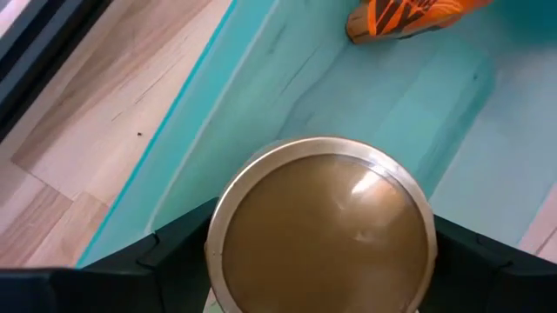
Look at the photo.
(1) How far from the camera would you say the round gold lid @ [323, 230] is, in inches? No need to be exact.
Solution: 3in
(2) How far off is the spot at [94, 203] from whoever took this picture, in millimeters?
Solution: 179mm
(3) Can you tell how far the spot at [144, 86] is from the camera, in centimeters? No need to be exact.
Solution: 18cm
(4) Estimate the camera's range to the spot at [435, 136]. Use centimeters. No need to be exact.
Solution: 21cm
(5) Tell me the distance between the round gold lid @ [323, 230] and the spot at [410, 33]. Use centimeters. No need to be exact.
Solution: 14cm
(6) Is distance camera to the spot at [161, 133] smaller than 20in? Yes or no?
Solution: Yes
